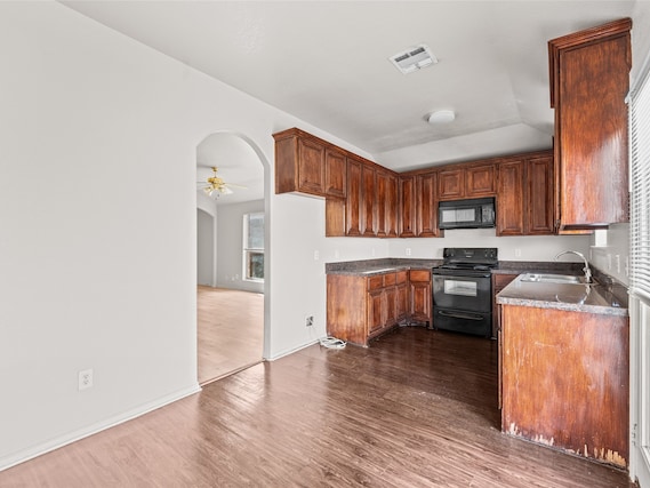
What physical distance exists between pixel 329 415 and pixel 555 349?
1.49 metres

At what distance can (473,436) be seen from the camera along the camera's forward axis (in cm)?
205

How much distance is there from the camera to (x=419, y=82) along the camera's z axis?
290 centimetres

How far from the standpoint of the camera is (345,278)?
398cm

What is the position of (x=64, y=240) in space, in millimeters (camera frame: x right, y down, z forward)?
(-1586, -20, 1949)

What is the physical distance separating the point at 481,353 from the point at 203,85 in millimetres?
3800

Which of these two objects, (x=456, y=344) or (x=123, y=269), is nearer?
(x=123, y=269)

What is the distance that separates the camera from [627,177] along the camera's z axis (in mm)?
1754

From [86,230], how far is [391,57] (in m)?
2.47

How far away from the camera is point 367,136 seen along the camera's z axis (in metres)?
4.38

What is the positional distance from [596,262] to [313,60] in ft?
10.8

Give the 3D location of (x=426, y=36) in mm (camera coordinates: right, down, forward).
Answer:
(699, -1433, 2253)

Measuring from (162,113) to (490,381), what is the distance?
11.3ft

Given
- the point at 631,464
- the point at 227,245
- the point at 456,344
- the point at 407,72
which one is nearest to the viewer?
the point at 631,464

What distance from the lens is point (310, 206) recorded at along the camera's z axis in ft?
12.7

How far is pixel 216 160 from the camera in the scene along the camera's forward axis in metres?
5.65

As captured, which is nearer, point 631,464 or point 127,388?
point 631,464

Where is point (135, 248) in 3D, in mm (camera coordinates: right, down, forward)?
(-1344, 33, 2277)

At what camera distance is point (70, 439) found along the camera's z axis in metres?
1.94

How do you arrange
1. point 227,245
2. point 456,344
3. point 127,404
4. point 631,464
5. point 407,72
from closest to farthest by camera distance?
point 631,464
point 127,404
point 407,72
point 456,344
point 227,245

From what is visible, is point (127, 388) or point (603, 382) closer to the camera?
point (603, 382)

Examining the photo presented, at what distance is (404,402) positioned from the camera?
97.0 inches

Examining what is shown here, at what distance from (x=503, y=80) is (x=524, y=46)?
0.56 metres
